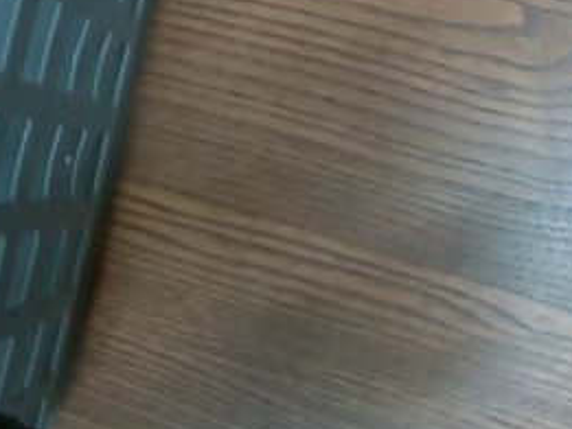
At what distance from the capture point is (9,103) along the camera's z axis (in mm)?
215

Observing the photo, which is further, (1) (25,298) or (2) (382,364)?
(2) (382,364)

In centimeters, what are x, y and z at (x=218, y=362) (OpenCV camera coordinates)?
(-3.0, 6.7, 33.0)

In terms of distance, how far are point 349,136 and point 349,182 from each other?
0.80 inches

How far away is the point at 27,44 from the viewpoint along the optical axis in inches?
8.56

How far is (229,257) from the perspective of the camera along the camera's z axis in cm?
32.7

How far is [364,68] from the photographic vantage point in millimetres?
313

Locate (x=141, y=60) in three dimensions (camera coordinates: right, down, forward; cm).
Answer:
(-6.3, -6.9, 32.6)

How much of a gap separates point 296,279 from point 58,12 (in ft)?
0.489

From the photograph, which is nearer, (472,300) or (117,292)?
(472,300)

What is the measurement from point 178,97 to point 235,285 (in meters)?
0.089

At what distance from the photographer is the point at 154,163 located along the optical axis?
333 millimetres

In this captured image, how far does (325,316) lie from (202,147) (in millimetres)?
94

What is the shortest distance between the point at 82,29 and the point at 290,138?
0.102 metres

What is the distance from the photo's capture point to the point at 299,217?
320 mm

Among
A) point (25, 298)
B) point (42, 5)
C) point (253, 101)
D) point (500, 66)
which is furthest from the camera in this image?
point (253, 101)

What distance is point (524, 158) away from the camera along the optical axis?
0.300 metres

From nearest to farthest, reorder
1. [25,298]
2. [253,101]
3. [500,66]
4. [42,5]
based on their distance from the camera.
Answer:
[42,5]
[25,298]
[500,66]
[253,101]

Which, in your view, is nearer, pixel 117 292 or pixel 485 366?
pixel 485 366

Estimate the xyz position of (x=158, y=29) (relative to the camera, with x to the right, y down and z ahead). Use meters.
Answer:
(-0.056, -0.084, 0.330)

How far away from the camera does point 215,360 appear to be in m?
0.330

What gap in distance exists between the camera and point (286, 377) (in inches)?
12.75

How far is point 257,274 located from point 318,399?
6.2cm
